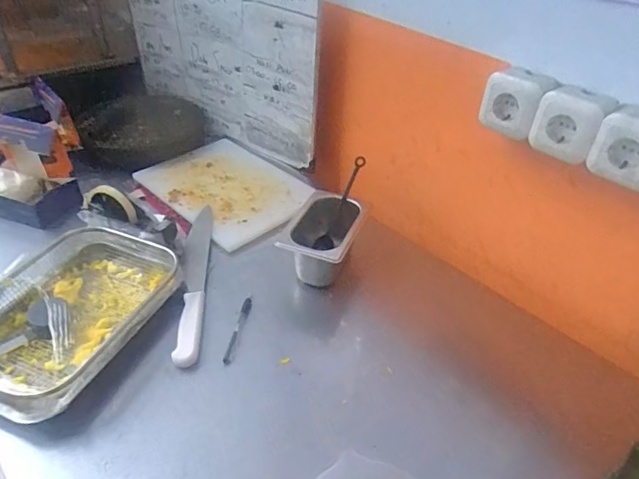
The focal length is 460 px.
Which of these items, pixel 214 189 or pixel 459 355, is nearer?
pixel 459 355

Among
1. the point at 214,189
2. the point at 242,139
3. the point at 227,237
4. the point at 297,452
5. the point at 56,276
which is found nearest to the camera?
the point at 297,452

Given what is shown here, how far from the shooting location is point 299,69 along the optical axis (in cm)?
94.9

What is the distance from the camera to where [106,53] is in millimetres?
1224

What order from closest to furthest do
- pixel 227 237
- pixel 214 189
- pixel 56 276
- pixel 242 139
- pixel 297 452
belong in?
pixel 297 452 → pixel 56 276 → pixel 227 237 → pixel 214 189 → pixel 242 139

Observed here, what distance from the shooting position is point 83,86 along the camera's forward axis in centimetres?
116.4

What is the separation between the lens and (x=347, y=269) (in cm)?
78.7

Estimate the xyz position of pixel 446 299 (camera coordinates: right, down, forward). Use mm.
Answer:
(204, 96, 738)

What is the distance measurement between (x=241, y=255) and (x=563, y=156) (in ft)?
1.744

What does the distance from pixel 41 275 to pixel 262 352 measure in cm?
34.2

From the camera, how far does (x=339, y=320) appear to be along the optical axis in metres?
0.729

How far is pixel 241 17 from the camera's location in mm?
963

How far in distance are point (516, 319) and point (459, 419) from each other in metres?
0.221

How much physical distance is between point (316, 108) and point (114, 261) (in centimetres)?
50.5

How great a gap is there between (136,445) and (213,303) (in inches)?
9.01

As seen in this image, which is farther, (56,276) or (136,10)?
(136,10)

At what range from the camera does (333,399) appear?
0.617 metres

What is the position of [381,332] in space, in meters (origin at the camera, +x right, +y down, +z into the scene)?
(0.095, 0.143, 0.705)

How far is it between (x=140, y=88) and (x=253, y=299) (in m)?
0.752

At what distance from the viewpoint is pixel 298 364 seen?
25.97 inches

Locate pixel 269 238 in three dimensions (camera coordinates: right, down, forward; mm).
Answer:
(-93, -2, 847)

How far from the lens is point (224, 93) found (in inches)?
43.73
